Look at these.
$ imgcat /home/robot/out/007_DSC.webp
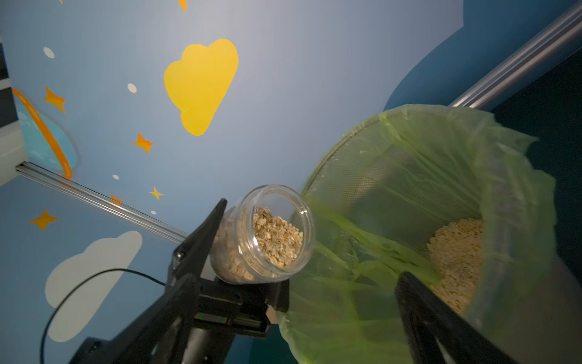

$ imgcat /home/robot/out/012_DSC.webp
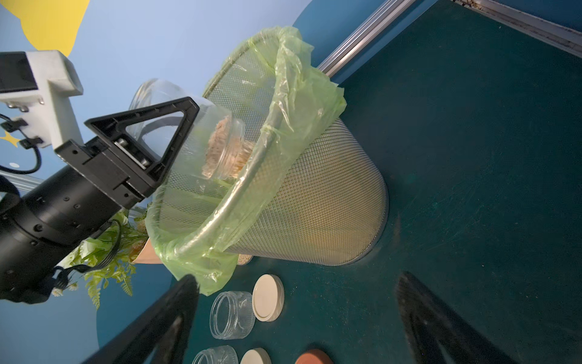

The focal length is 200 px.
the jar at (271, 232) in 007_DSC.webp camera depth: 19.0 cm.
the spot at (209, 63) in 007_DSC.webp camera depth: 45.0 cm.
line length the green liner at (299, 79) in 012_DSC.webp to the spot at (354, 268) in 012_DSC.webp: 30.5 cm.
